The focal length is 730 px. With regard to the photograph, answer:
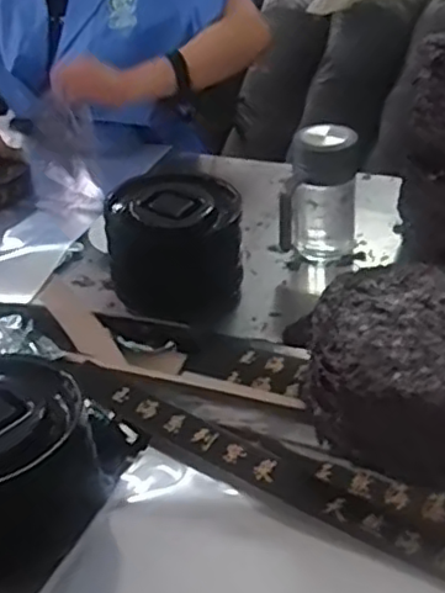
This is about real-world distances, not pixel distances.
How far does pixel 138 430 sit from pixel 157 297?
210 mm

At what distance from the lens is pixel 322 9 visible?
1.90 metres

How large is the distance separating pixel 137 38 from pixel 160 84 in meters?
0.11

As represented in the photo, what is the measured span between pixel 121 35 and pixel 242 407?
78.8cm

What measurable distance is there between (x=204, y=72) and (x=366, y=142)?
973 mm

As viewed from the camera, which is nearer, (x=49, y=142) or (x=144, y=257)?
(x=144, y=257)

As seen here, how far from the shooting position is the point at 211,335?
831 millimetres

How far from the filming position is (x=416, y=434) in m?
0.57

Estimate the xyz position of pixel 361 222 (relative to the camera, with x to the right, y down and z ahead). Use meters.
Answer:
(0.196, -0.104, 1.035)

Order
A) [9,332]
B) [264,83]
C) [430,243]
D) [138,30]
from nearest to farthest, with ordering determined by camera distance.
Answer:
[9,332]
[430,243]
[138,30]
[264,83]

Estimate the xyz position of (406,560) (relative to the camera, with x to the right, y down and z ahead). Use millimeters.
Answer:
(142, 204, 571)

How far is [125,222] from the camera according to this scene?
2.867ft

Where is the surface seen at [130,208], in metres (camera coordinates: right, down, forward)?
(-0.109, -0.103, 0.858)

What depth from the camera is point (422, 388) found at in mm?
575

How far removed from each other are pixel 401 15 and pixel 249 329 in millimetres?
1355

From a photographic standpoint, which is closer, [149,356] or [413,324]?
[413,324]

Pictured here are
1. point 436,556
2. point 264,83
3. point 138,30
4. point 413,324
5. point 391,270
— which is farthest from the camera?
point 264,83

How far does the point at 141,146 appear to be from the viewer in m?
1.36

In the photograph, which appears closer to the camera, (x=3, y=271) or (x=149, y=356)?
(x=149, y=356)

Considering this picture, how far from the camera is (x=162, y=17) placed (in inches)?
49.74

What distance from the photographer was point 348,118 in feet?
6.65

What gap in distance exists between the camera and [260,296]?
35.26 inches

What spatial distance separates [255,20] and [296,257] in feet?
1.46
